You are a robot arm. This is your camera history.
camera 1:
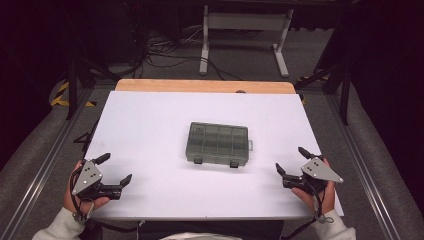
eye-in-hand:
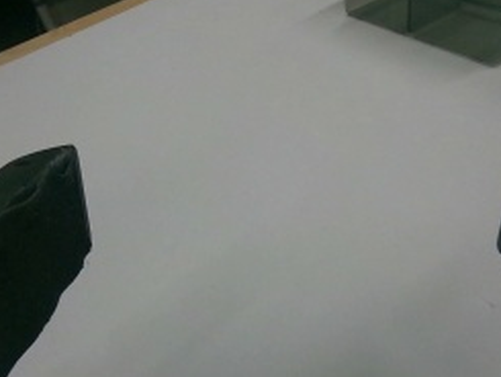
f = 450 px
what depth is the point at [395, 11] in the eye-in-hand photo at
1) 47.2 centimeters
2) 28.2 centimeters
2
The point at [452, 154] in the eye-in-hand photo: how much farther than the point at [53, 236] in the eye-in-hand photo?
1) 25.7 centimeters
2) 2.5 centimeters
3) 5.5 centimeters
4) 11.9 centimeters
4
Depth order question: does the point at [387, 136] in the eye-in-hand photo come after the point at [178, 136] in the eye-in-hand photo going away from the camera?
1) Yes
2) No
2
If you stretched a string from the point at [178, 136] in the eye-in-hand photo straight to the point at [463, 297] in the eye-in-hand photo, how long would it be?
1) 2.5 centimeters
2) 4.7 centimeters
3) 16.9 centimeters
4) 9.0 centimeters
3
